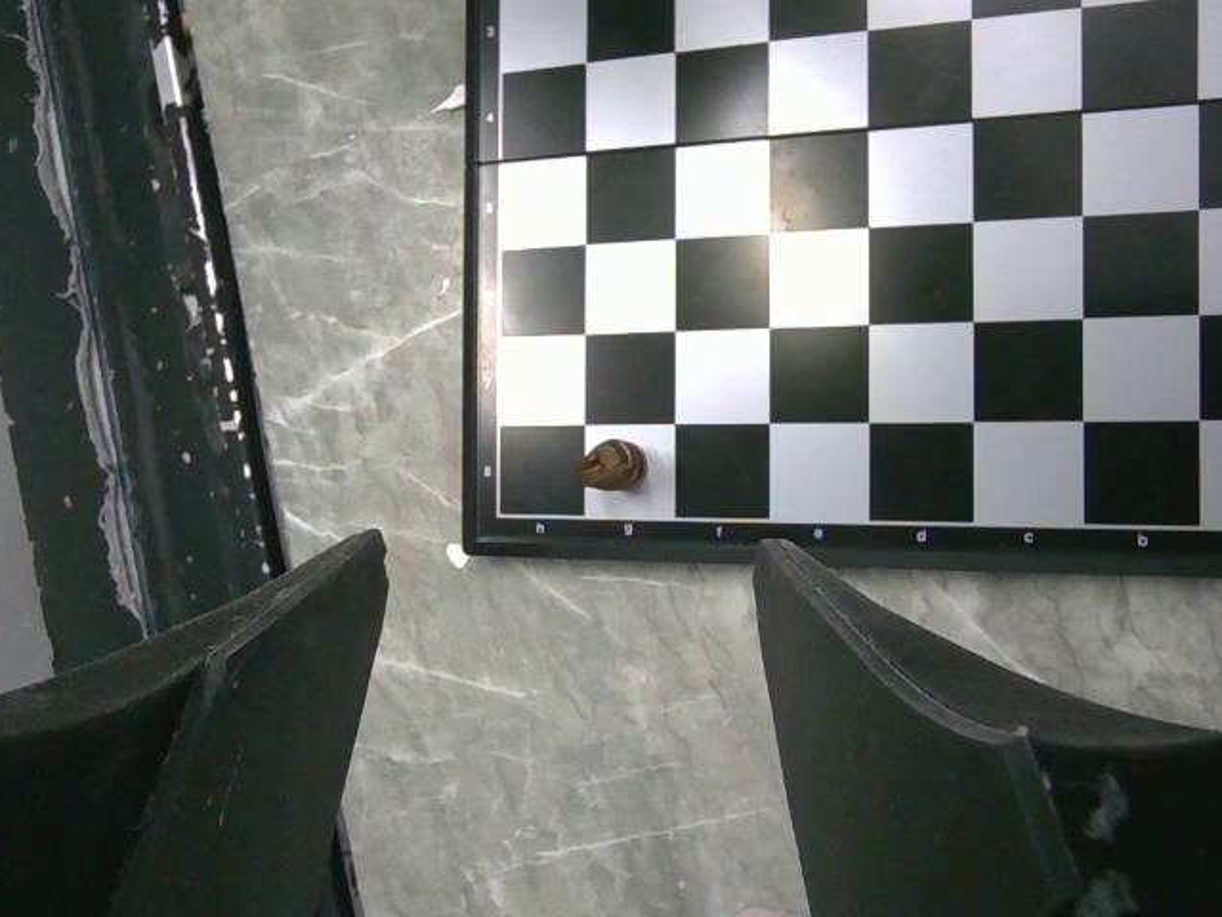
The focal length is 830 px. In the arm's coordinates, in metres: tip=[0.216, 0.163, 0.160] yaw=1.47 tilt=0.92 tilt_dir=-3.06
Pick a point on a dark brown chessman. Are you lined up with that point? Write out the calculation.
Dark brown chessman: pixel (613, 467)
Going straight down, the gripper lands at: (679, 519)
Error right in the image ≈ -0.016 m
Error up in the image ≈ 0.017 m
Image right, in the arm's axes = (cos(yaw), sin(yaw)) = (cos(1.47), sin(1.47)) = (0.101, 0.995)
Image up, in the arm's axes = (-sin(yaw), cos(yaw)) = (-0.995, 0.101)
Move = error right · image right + error up · image up = -0.016 · (0.101, 0.995) + 0.017 · (-0.995, 0.101) = (-0.019, -0.014) m
Goal = tip + move = (0.216, 0.163) + (-0.019, -0.014) = (0.197, 0.149) m
Distance to move = √((-0.019)² + (-0.014)²) = 0.024 m
Lined up (within 0.02 m)? 0.024 ≥ 0.02, so no
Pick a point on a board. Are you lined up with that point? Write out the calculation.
Board: pixel (923, 256)
Going straight down, the gripper lands at: (679, 519)
Error right in the image ≈ 0.079 m
Error up in the image ≈ 0.084 m
Image right, in the arm's axes = (cos(yaw), sin(yaw)) = (cos(1.47), sin(1.47)) = (0.101, 0.995)
Image up, in the arm's axes = (-sin(yaw), cos(yaw)) = (-0.995, 0.101)
Move = error right · image right + error up · image up = 0.079 · (0.101, 0.995) + 0.084 · (-0.995, 0.101) = (-0.076, 0.087) m
Goal = tip + move = (0.216, 0.163) + (-0.076, 0.087) = (0.140, 0.250) m
Distance to move = √((-0.076)² + 0.087²) = 0.116 m
Lined up (within 0.02 m)? 0.116 ≥ 0.02, so no
